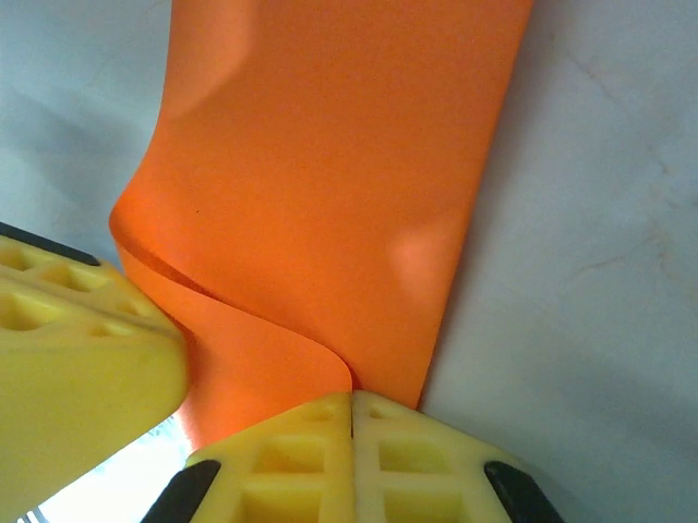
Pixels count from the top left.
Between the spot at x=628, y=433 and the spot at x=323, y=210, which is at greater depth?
the spot at x=323, y=210
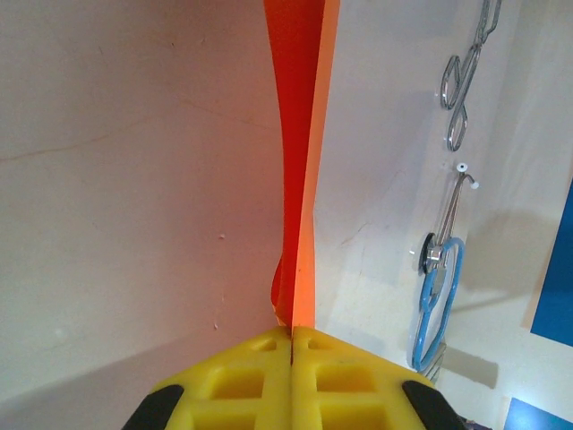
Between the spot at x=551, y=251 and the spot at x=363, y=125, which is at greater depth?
the spot at x=551, y=251
